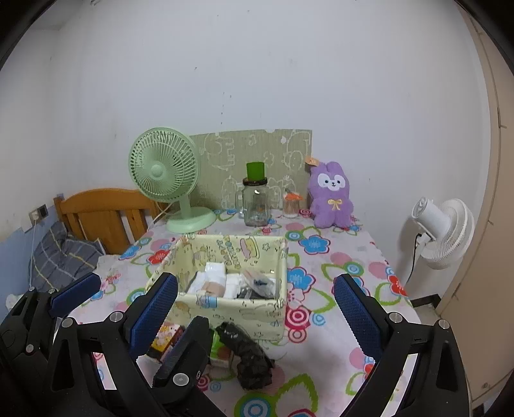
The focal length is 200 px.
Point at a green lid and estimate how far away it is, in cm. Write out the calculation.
Location: (254, 168)
Edges: (255, 161), (256, 181)
Span in pixels = sqrt((256 - 255)**2 + (181 - 161)**2) = 20 px
True span ~ 5.4 cm
Depth = focal length * true span / span in pixels = 200 * 5.4 / 20 = 54.0 cm
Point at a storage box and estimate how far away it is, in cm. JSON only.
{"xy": [261, 317], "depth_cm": 22.9}
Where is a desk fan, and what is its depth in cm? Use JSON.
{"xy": [163, 158], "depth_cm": 44.4}
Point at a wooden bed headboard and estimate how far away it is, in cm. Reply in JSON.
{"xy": [92, 215], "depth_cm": 79.7}
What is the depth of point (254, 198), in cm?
56.4
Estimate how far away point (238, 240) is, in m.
0.357
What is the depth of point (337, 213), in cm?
54.5
